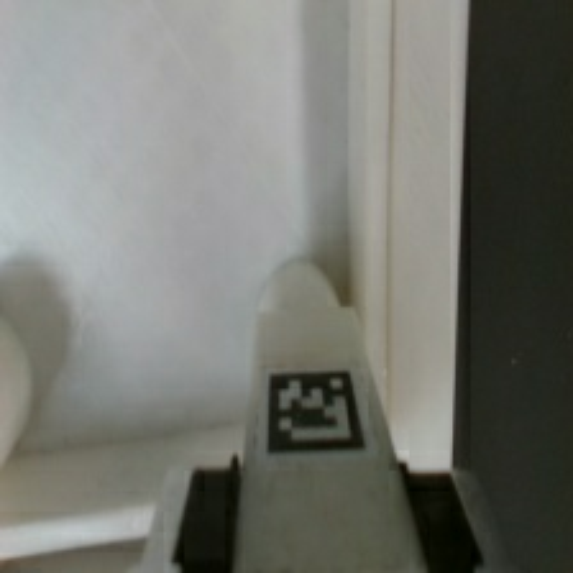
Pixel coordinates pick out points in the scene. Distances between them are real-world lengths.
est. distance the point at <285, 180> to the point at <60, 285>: 8.2 cm
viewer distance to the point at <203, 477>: 7.8 cm
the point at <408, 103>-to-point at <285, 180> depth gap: 2.8 cm
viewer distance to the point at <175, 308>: 14.7 cm
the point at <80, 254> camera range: 14.1 cm
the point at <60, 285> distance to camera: 14.2 cm
